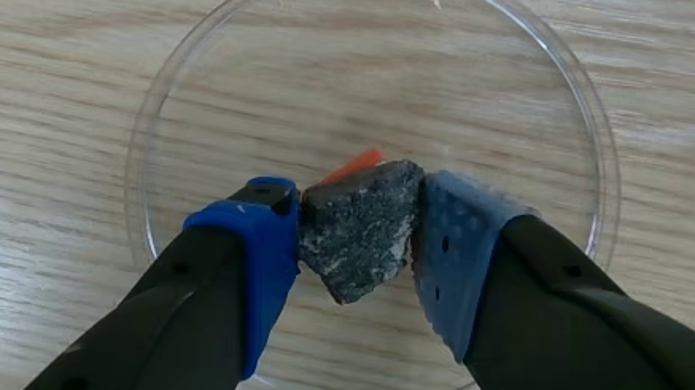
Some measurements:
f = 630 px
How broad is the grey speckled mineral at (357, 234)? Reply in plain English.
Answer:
The grey speckled mineral at (357, 234) has a width of 0.023 m.
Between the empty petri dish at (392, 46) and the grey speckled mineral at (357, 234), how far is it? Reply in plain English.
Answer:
In the real scene, the grey speckled mineral at (357, 234) and the empty petri dish at (392, 46) are separated by 0.039 m, point to point.
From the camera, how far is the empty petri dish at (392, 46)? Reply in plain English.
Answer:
Along the camera's viewing axis, the empty petri dish at (392, 46) is 0.120 m out.
